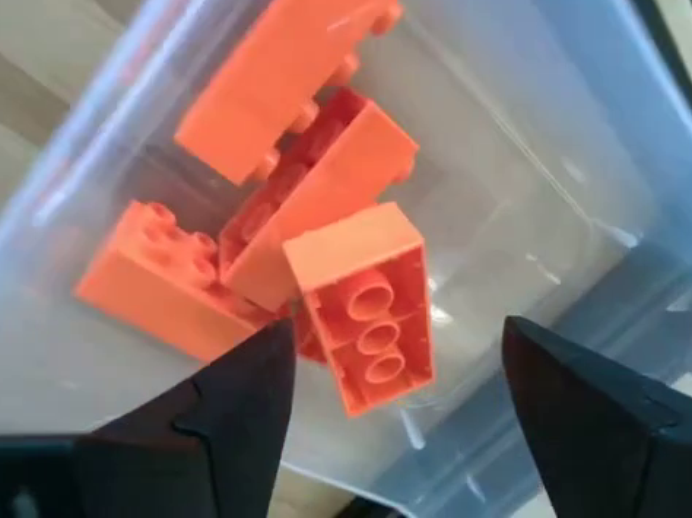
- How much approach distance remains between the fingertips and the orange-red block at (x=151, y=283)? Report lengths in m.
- Around 0.022 m
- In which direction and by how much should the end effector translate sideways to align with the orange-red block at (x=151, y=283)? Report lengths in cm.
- Left: 6.7 cm
